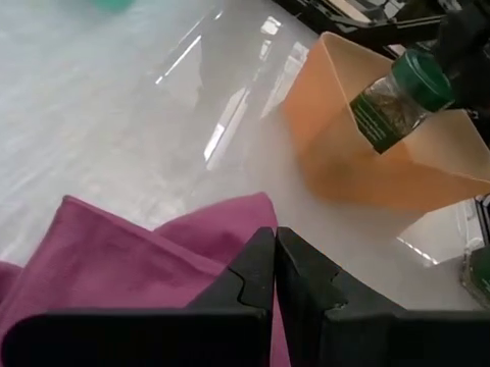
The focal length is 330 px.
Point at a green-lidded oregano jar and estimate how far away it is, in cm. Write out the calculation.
Position in the image: (408, 95)
Opposite edges: (384, 76), (418, 124)
Span in pixels = sqrt((418 - 384)^2 + (124 - 76)^2) = 59 px
Real span: about 3.8 cm
Depth = focal length * real span / span in pixels = 330 * 3.8 / 59 = 21.3 cm
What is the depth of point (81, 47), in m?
0.23
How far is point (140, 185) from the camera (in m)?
0.20
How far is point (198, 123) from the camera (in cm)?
24.2
